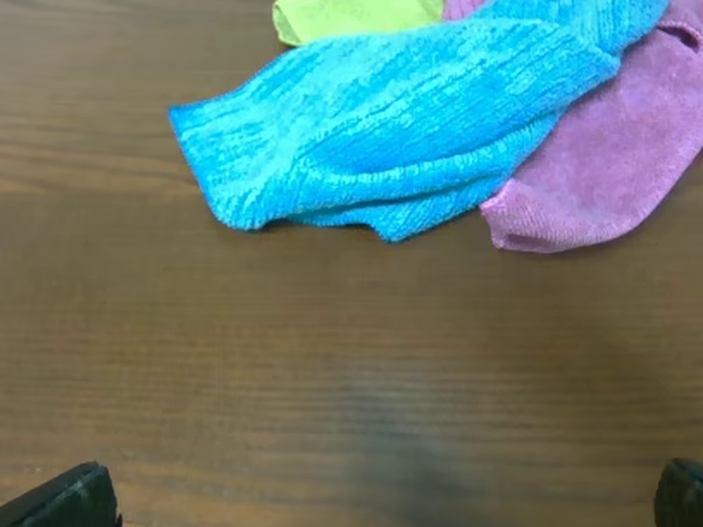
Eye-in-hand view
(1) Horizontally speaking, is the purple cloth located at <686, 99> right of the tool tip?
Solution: Yes
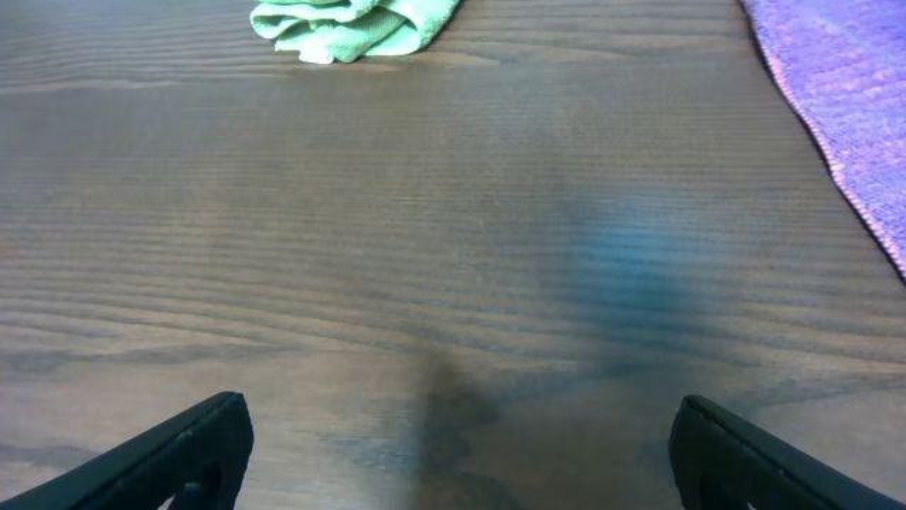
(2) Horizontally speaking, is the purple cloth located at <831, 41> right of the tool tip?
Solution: Yes
